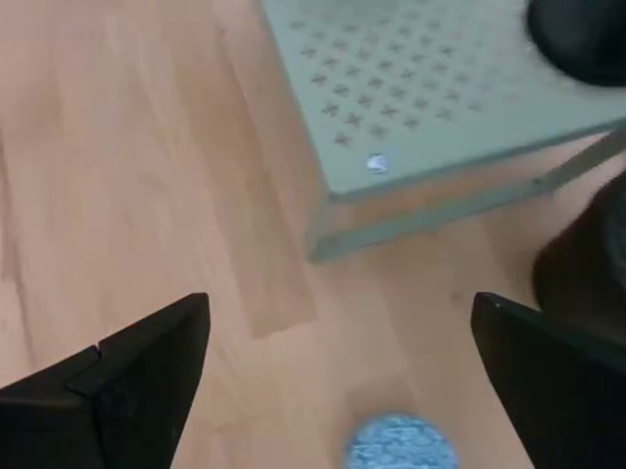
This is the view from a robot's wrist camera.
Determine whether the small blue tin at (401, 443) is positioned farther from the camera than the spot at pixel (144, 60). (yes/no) no
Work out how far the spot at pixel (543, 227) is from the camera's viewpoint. 0.325 meters
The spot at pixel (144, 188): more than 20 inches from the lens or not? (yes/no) no
